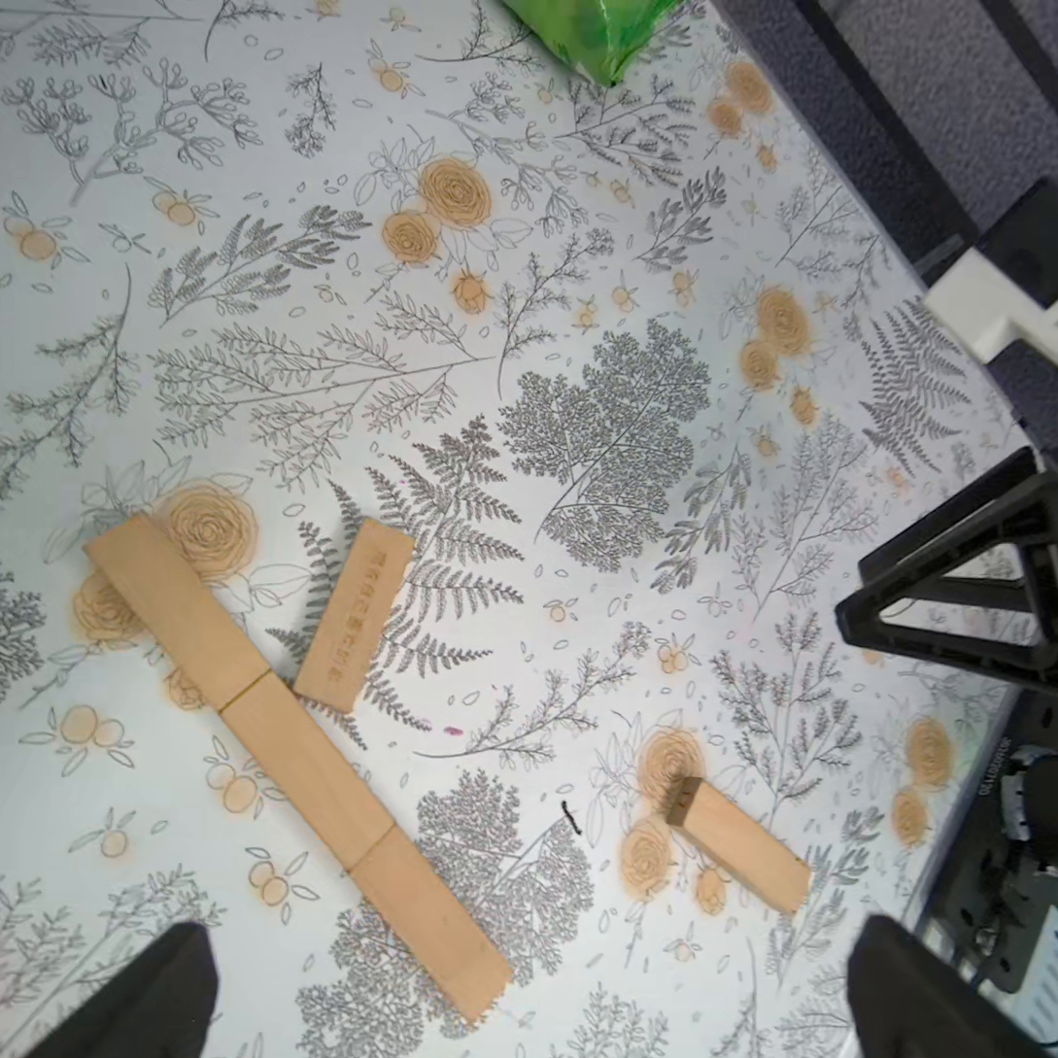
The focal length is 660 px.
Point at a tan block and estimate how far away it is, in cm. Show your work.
Pixel: (392, 876)
Opposite edges: (372, 849), (494, 999)
Apparent size = √((494 − 372)² + (999 − 849)²) = 193 px
Real size ≈ 7.4 cm
Depth = focal length × real size / apparent size = 660 × 7.4 / 193 = 25.3 cm
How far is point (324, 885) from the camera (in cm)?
25.7
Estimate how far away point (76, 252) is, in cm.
27.2
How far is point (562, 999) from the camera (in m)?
0.281
